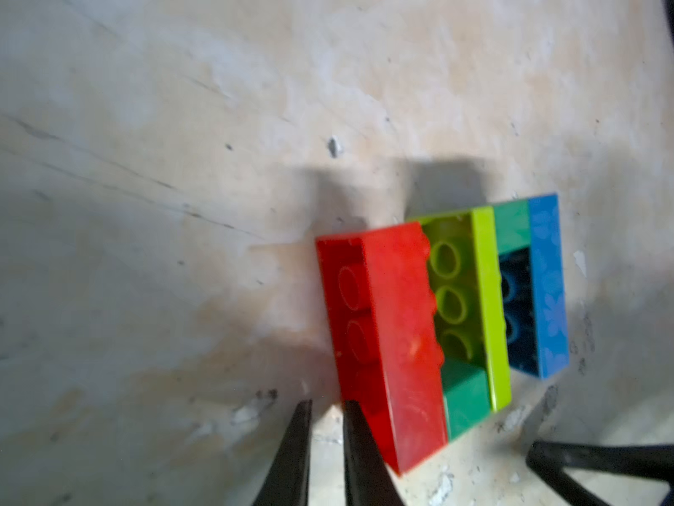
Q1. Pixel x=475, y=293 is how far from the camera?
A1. 8.9 cm.

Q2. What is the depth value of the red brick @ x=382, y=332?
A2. 7.5 cm.

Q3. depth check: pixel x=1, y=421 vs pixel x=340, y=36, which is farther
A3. Pixel x=340, y=36.

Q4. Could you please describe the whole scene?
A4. Several colourful toy building bricks in red, lime green, teal and blue are joined together on a pale, scuffed and scratched surface. Dark, slender gripper parts reach in from the bottom and right edges of the photo. Soft shadows fall across the surface around the bricks.

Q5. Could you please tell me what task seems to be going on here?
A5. A gripper seems to be approaching some toy building bricks, perhaps to pick them up.

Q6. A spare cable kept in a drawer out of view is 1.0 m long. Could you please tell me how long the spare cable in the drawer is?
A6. It is 1.0 m long.

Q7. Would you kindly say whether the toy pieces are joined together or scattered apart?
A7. They appear to be joined together in one group.

